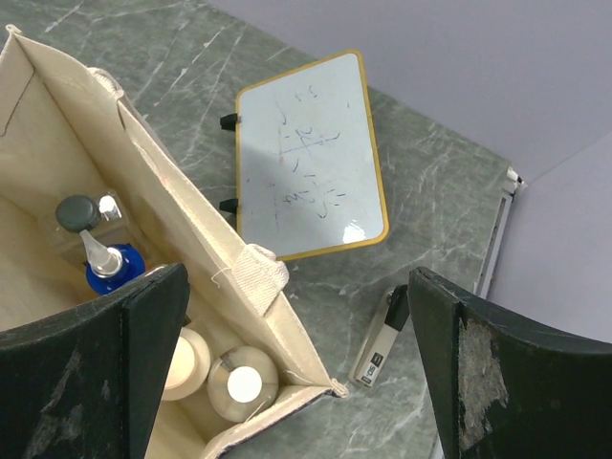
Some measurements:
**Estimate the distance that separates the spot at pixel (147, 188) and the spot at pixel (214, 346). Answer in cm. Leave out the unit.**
22.6

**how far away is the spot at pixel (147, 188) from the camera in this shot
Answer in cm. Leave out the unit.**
38.0

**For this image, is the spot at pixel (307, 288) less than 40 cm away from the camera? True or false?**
false

